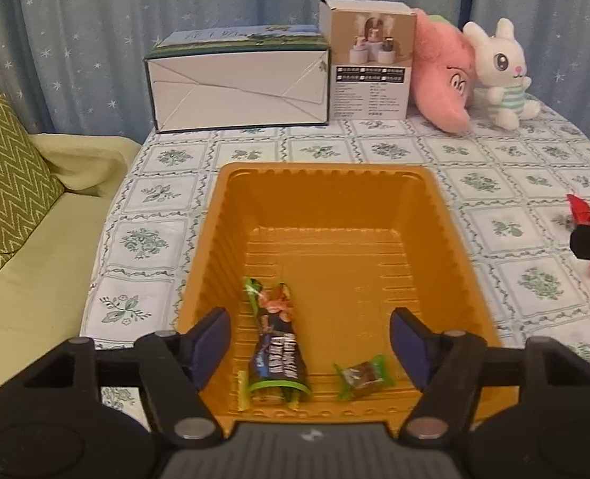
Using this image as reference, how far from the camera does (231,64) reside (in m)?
0.537

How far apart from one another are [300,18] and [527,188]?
2.130ft

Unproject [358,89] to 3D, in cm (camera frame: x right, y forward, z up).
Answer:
(10.0, 59.6, 23.9)

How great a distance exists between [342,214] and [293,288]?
0.102 metres

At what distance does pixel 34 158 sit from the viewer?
949 millimetres

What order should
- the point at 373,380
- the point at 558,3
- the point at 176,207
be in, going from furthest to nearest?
the point at 558,3, the point at 176,207, the point at 373,380

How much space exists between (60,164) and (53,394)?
3.885 ft

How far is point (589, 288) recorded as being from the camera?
1.137ft

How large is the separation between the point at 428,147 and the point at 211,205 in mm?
357

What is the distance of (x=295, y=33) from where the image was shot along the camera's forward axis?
601 mm

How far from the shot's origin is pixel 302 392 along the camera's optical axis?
28.6 cm

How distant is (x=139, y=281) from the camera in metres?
0.367

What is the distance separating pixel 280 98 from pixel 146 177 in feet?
0.765

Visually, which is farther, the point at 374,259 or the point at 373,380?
the point at 374,259

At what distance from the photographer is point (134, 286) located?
0.362 metres

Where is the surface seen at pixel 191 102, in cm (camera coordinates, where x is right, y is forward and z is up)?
(-15.9, 56.7, 20.7)

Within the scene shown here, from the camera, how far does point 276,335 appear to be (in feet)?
0.973

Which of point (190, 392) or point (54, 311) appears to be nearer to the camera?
point (190, 392)

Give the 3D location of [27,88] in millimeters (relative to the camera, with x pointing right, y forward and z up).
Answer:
(-892, 1024, 483)

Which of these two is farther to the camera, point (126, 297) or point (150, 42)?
point (150, 42)

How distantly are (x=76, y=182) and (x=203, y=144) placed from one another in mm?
705

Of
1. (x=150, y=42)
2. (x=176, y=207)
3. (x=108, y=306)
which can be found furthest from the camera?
(x=150, y=42)

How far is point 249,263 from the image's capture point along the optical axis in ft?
1.279
